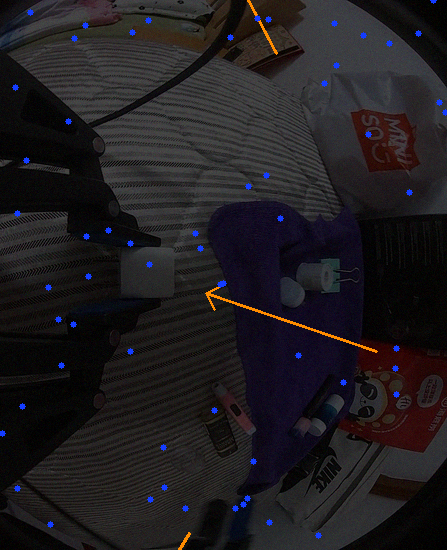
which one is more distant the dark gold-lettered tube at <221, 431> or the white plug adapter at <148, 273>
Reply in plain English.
The dark gold-lettered tube, by depth.

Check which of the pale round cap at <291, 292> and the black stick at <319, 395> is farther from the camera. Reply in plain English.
That would be the black stick.

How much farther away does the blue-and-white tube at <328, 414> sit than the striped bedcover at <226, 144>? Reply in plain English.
The gap is 0.075 m.

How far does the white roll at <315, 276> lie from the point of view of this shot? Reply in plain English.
I'd estimate 0.185 m.

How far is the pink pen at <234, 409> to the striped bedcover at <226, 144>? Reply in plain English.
I get 0.234 m.

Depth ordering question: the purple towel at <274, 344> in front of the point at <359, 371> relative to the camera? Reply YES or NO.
YES

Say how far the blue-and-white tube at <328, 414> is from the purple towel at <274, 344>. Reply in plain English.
Roughly 0.246 m in a straight line.

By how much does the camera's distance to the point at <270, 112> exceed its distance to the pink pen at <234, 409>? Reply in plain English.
Roughly 0.046 m farther from the camera.

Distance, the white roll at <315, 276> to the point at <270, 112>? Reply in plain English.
Just about 0.203 m.

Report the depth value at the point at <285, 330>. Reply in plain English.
Approximately 0.199 m.

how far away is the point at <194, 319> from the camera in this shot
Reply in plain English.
I'd say 0.151 m.

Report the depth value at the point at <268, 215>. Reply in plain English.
I'd estimate 0.143 m.

